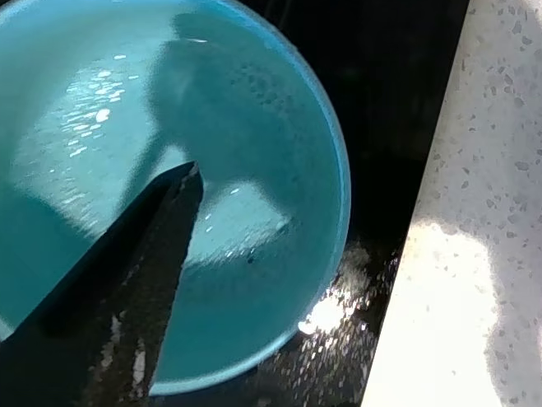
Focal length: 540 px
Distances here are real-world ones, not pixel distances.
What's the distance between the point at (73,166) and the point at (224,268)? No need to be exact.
6 centimeters
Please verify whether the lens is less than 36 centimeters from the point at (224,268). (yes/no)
Yes
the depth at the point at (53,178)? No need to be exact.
19 centimeters
